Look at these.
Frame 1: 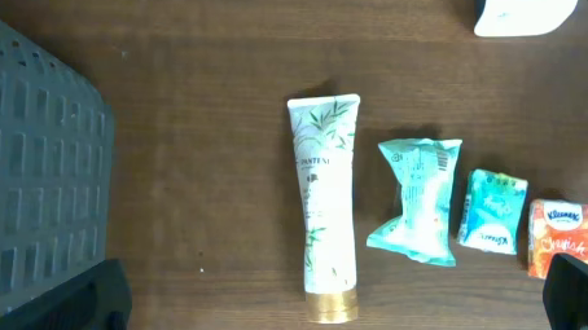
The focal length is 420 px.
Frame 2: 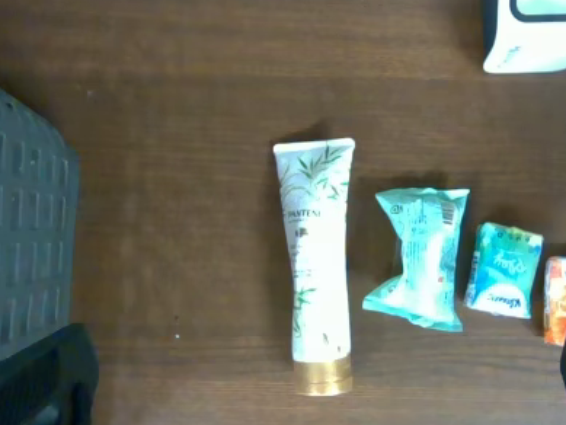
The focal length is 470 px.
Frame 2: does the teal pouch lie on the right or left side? right
